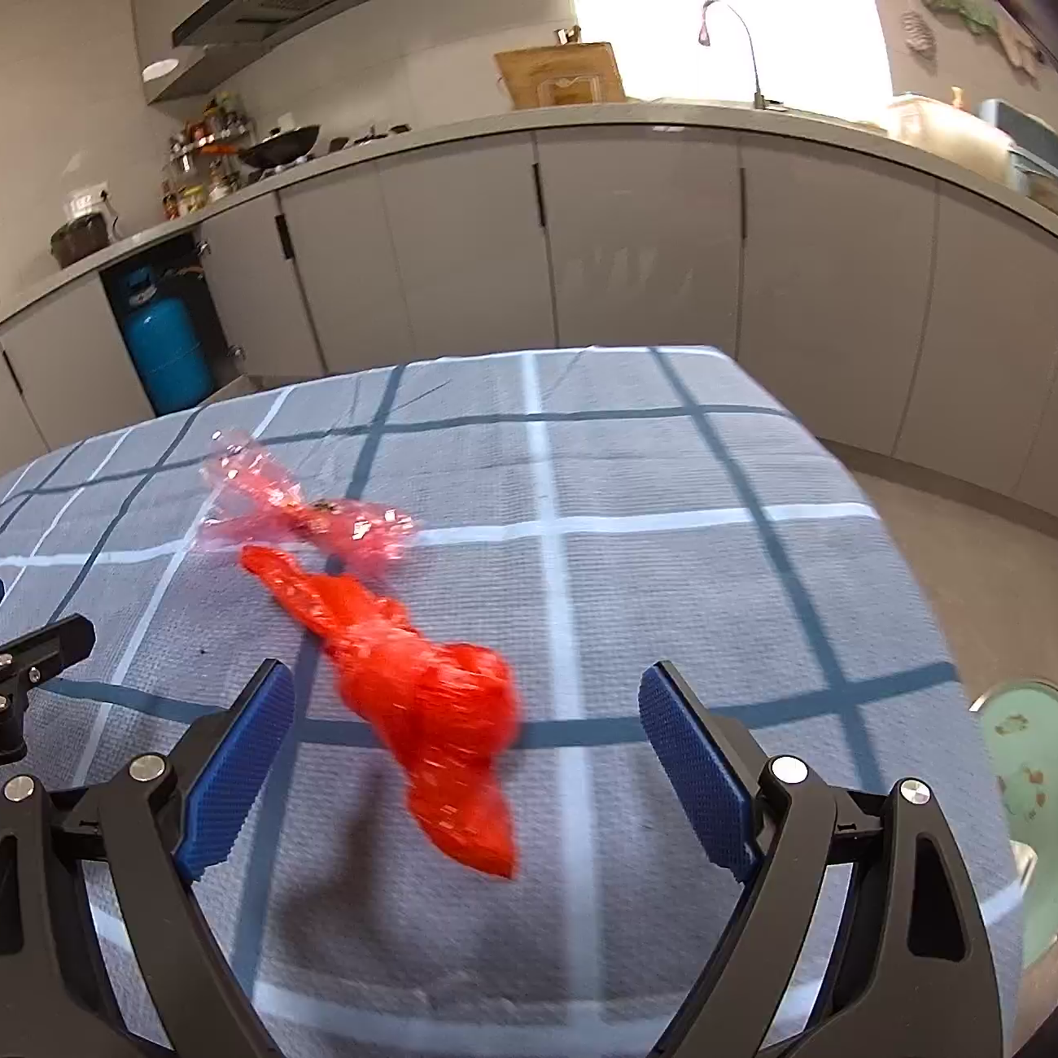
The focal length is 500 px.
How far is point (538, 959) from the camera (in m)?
0.103
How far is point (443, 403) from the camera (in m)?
0.344
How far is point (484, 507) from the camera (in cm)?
25.6
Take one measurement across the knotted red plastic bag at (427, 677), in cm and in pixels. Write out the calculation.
Physical span ≈ 3.8 cm
Endpoints: (366, 720), (474, 646)
Span in the image = √((474 − 366)² + (720 − 646)²) = 131 px
